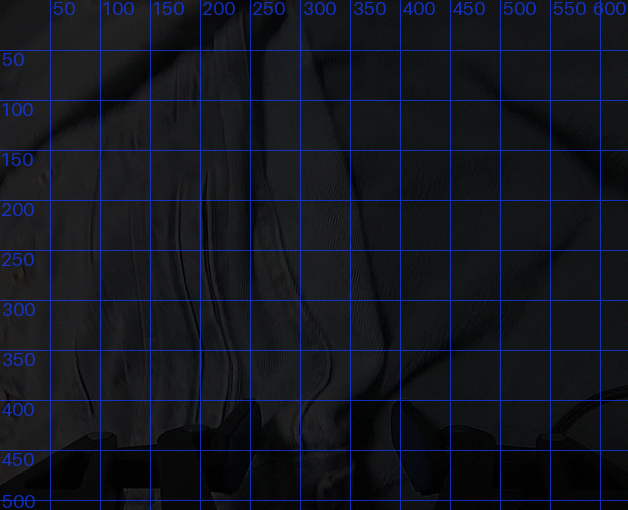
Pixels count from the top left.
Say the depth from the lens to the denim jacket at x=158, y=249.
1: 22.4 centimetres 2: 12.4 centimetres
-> 1
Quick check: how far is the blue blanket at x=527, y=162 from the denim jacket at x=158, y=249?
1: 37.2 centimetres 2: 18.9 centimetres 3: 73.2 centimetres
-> 2
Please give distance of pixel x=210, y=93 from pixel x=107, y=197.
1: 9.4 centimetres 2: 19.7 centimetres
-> 1
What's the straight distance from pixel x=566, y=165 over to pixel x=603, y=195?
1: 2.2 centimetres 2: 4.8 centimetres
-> 1
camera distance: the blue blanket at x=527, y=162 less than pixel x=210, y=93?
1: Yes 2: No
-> 1
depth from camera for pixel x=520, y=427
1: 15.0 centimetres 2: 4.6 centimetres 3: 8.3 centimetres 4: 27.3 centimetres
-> 1
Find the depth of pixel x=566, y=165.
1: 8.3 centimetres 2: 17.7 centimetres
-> 2
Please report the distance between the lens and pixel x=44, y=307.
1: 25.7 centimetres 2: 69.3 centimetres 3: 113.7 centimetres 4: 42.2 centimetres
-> 1
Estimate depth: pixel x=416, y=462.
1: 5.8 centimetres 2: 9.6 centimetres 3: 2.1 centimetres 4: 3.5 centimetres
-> 2
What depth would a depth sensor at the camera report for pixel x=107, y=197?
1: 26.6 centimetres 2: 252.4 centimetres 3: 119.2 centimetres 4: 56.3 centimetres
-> 1
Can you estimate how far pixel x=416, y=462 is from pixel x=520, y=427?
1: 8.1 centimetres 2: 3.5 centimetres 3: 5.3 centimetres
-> 1
